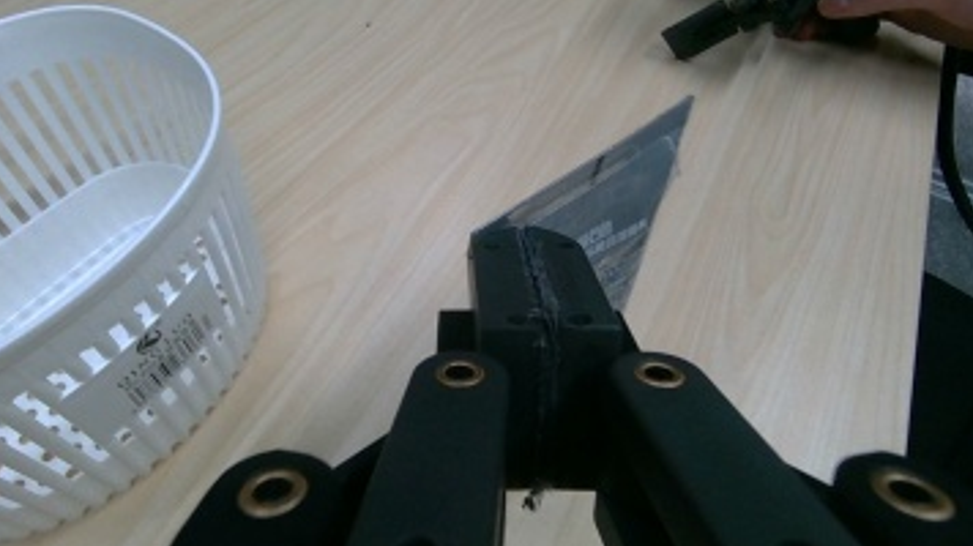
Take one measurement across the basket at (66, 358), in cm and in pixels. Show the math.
Real span ≈ 17.0 cm
Edges: (77, 6), (77, 514)
Span in pixels = 514 - 6 = 508 px
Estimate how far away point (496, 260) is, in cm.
10.7
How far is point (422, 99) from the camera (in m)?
0.342
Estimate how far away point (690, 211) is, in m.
0.301
